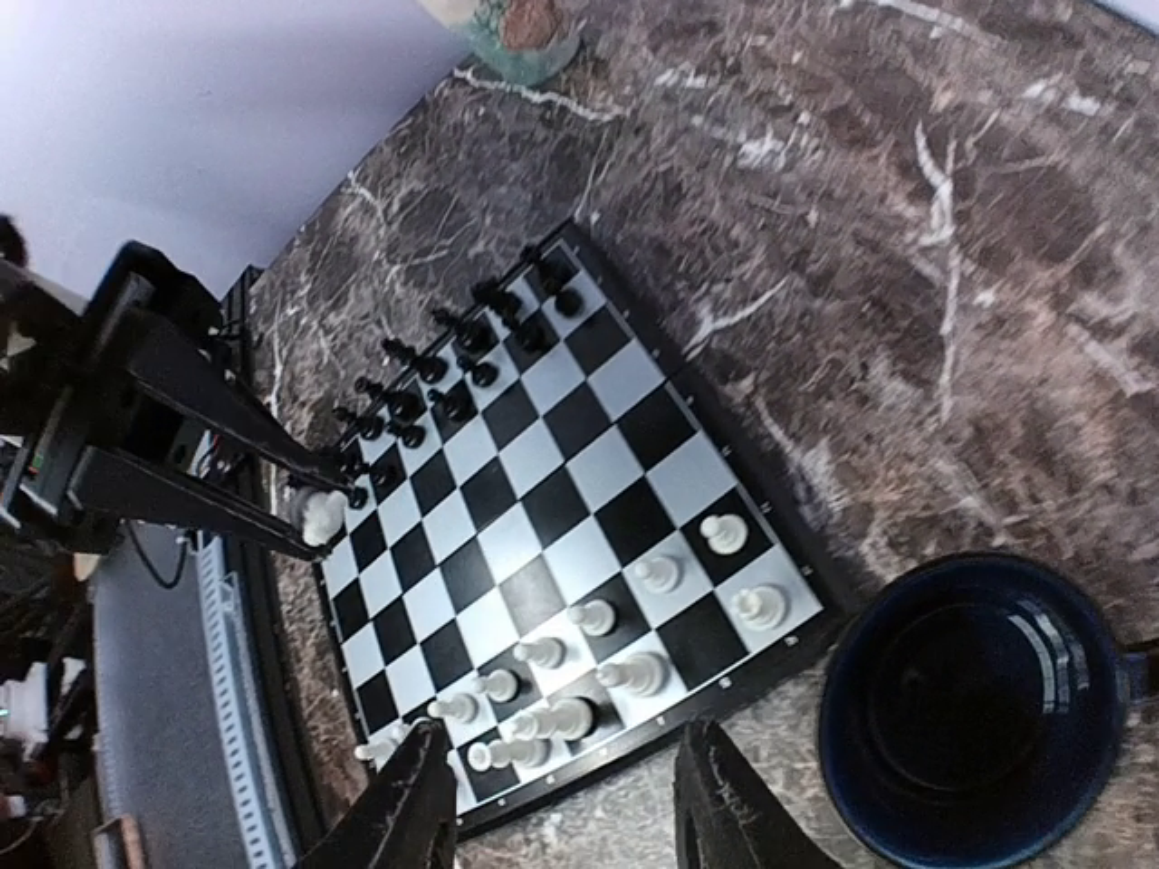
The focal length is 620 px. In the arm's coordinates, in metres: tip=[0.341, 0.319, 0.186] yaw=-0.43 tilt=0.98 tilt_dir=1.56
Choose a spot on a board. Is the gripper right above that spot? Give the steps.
Board: pixel (589, 462)
Going straight down, the gripper lands at: (783, 706)
Gap right in the image: about -0.080 m
Gap up in the image: about 0.119 m
Image right, in the arm's axes = (cos(yaw), sin(yaw)) = (cos(-0.43), sin(-0.43)) = (0.909, -0.417)
Image up, in the arm's axes = (-sin(yaw), cos(yaw)) = (0.417, 0.909)
Move = gap right * image right + gap up * image up = -0.080 * (0.909, -0.417) + 0.119 * (0.417, 0.909) = (-0.023, 0.142) m
Goal = tip + move = (0.341, 0.319) + (-0.023, 0.142) = (0.318, 0.461) m
Distance to move = sqrt((-0.023)^2 + 0.142^2) = 0.144 m
Lined up (within 0.02 m)? 0.144 >= 0.02, so no
